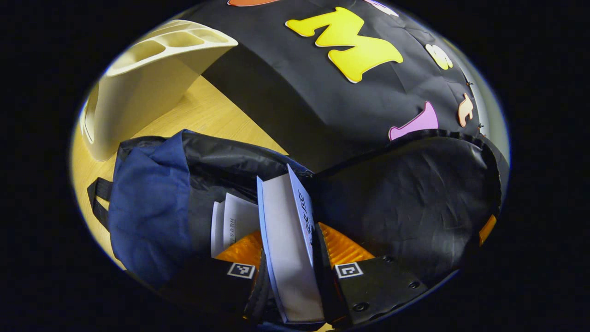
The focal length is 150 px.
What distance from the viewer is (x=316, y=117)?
42.6 cm

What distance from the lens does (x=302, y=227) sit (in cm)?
11.0

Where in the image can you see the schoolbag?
[151, 207]

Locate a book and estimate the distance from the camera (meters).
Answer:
(287, 230), 0.111 meters

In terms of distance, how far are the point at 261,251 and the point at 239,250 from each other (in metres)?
0.018

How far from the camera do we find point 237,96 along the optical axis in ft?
1.264

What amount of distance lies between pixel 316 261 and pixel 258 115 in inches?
18.17

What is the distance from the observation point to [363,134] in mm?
453

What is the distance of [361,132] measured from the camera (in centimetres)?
44.7

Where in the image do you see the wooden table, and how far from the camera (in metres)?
(198, 110), 0.259 metres

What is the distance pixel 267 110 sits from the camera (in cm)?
42.3

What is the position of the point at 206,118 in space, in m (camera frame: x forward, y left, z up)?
(0.275, 0.202, 0.131)

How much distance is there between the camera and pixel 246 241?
0.111 m

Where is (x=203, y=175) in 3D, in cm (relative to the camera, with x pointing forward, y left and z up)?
(16.9, 12.1, -1.2)

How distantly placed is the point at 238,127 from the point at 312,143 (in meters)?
0.257

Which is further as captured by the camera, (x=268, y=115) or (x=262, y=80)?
(x=268, y=115)

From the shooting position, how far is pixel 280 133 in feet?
1.588

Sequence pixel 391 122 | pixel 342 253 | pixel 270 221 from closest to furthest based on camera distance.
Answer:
pixel 342 253 < pixel 270 221 < pixel 391 122

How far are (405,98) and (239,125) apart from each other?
1.945 feet

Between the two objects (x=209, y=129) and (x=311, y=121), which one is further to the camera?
(x=311, y=121)

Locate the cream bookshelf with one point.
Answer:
(147, 83)
